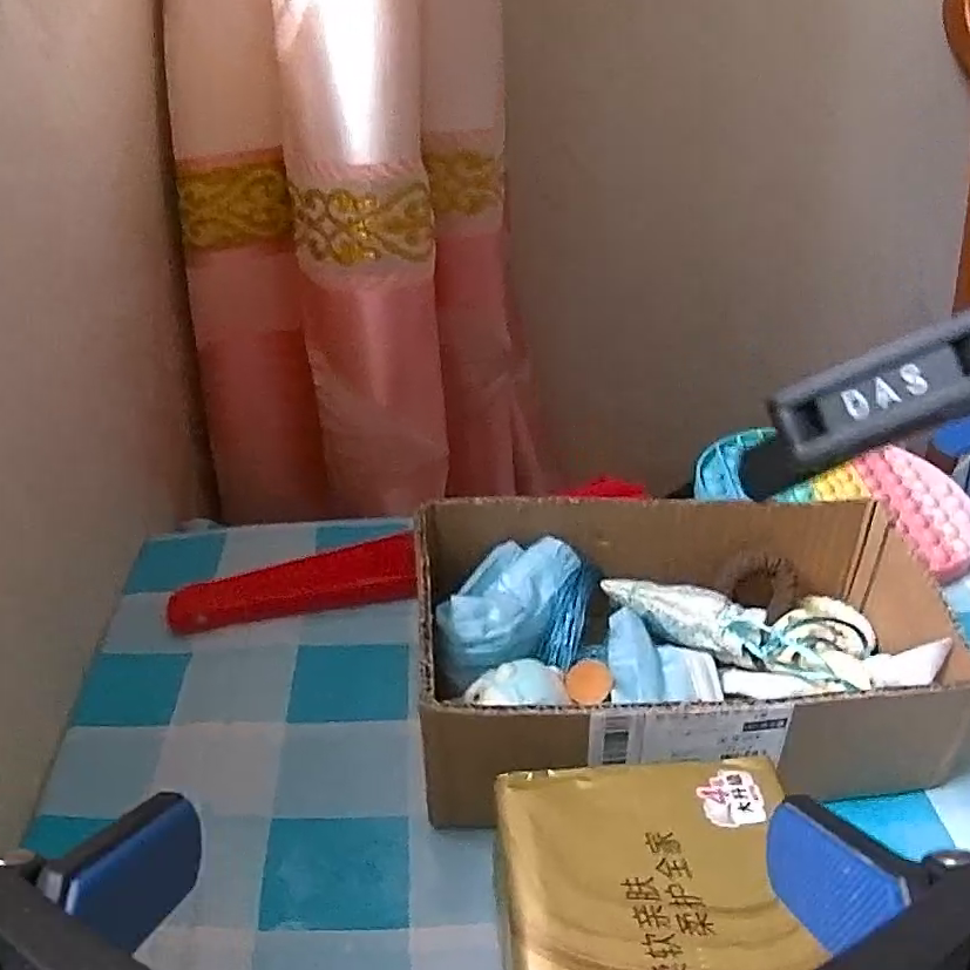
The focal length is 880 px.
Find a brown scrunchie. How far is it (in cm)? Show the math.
Pixel: (751, 567)
Endpoints: (728, 562), (799, 598)
Apparent span = √((799 - 728)² + (598 - 562)²) = 80 px
Actual span ≈ 3.9 cm
Distance from the camera = focal length · actual span / apparent span = 880 · 3.9 / 80 = 42.9 cm
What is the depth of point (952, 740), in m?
0.321
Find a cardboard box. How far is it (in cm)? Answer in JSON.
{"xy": [861, 741], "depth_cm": 31.5}
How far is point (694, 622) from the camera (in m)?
0.373
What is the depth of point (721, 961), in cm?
21.6
